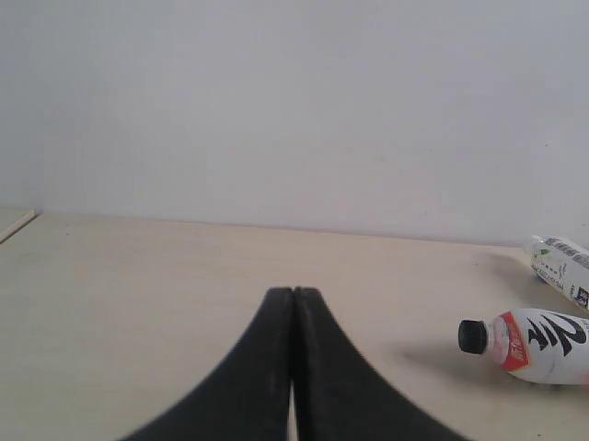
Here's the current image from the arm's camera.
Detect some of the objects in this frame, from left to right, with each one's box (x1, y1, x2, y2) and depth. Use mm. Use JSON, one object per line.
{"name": "white bottle", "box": [458, 309, 589, 384], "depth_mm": 391}
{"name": "white bottle", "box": [525, 236, 589, 311], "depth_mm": 572}

